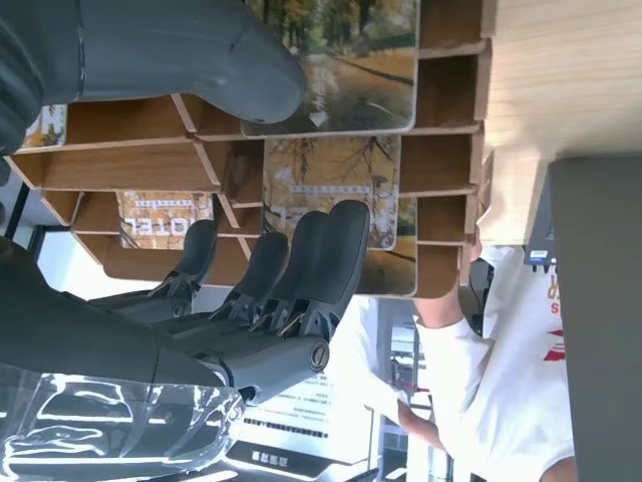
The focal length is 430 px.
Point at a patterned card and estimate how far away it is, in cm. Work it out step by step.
Location: (323, 171)
Edge pixels: (264, 186), (397, 193)
Size in the image = √((397 - 264)² + (193 - 186)²) = 133 px
True size ≈ 5.2 cm
Depth = focal length · true size / size in the image = 430 · 5.2 / 133 = 16.8 cm
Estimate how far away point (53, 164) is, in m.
0.206
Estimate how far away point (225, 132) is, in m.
0.159
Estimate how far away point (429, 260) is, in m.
0.194
